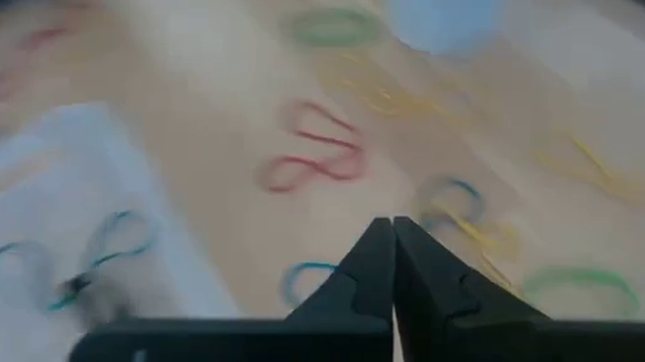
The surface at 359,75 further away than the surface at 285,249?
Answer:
yes
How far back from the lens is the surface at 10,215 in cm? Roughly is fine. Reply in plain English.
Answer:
Close to 34 centimeters.
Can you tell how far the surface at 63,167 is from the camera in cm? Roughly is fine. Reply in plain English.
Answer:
About 35 centimeters from the camera.
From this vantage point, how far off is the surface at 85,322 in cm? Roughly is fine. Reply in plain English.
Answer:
28 centimeters, roughly.
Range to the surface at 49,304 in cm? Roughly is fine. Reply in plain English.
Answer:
It's roughly 29 centimeters from the lens.
